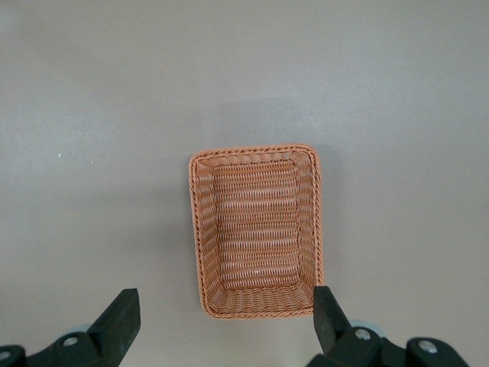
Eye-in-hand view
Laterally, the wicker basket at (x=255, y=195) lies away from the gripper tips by 34 millimetres to the right.
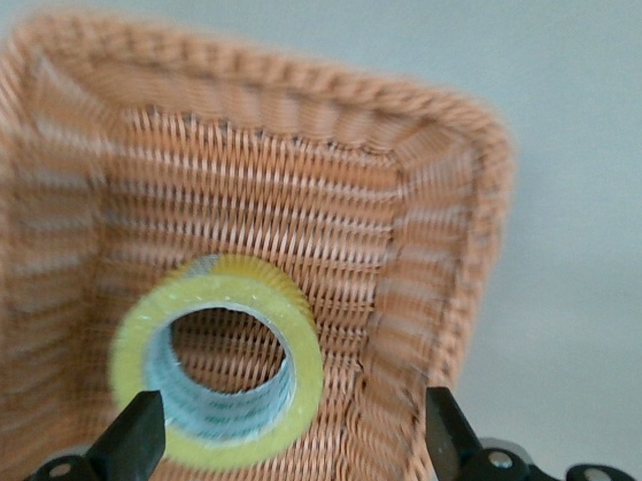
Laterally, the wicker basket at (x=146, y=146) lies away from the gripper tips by 86 millimetres to the left.
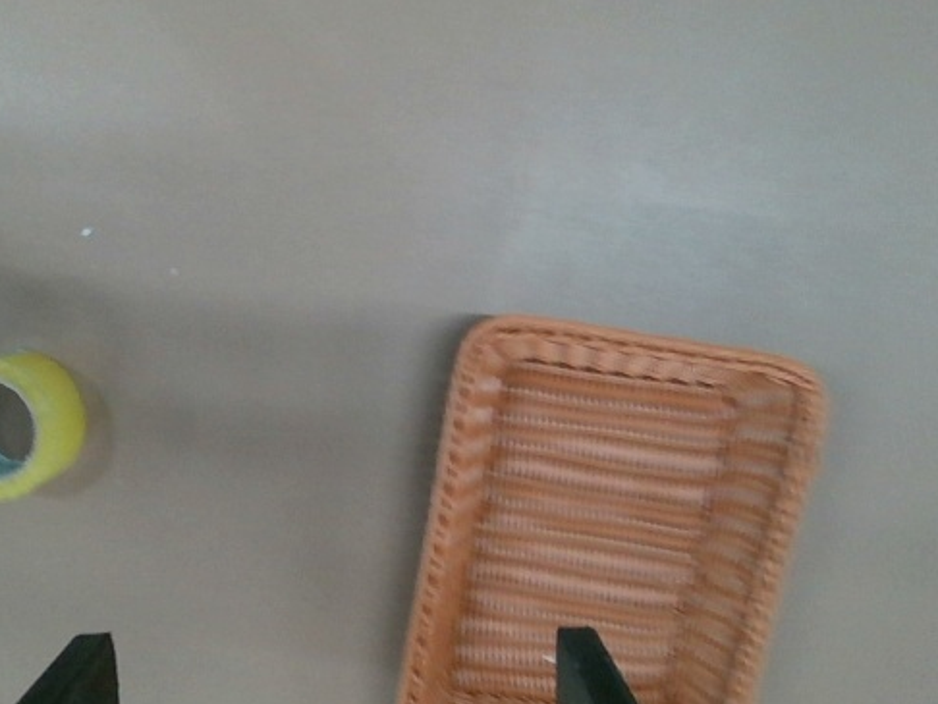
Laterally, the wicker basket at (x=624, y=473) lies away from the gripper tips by 190 millimetres to the right.
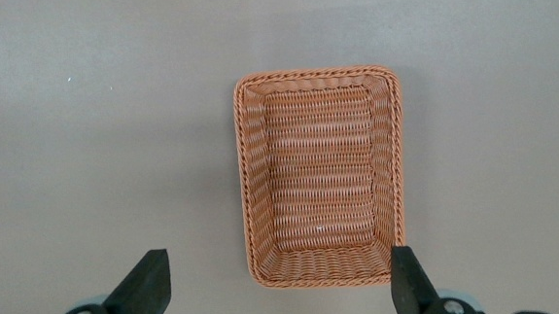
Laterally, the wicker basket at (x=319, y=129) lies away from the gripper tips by 37 millimetres to the right.
